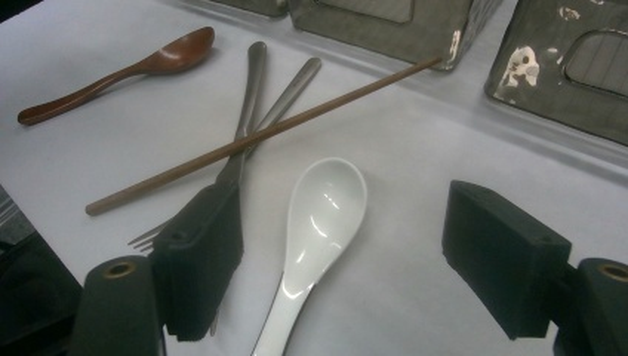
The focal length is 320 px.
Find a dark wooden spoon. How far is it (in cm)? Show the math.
Pixel: (117, 73)
Edge pixels: (28, 125), (213, 39)
Apparent size = √((213 − 28)² + (125 − 39)²) = 204 px
Real size ≈ 17.5 cm
Distance from the camera = focal length × real size ÷ apparent size = 320 × 17.5 ÷ 204 = 27.5 cm
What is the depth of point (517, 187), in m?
0.181
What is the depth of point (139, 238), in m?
0.200
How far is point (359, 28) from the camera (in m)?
0.248
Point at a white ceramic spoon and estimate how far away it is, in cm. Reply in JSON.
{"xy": [319, 223], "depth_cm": 17.4}
